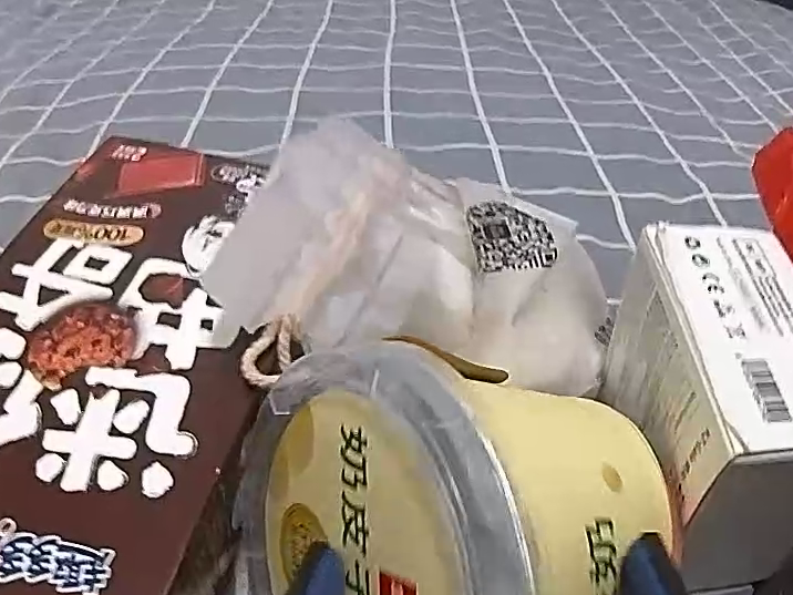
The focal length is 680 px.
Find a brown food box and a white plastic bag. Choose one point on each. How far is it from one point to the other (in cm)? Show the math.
Brown food box: pixel (45, 424), depth ≈ 12.5 cm
White plastic bag: pixel (444, 269), depth ≈ 16.8 cm
Difference in the image plane ≈ 9.2 cm
Depth difference = 16.8 - 12.5 = 4.3 cm
Distance = √(difference in the image plane² + depth difference²) = √(9.2² + 4.3²) = 10.2 cm
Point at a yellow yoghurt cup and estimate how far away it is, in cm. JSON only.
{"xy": [477, 546], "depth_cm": 9.7}
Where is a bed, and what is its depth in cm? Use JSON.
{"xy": [710, 114], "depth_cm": 39.6}
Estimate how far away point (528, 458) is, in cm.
10.9
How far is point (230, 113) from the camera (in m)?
0.317
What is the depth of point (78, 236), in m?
0.158
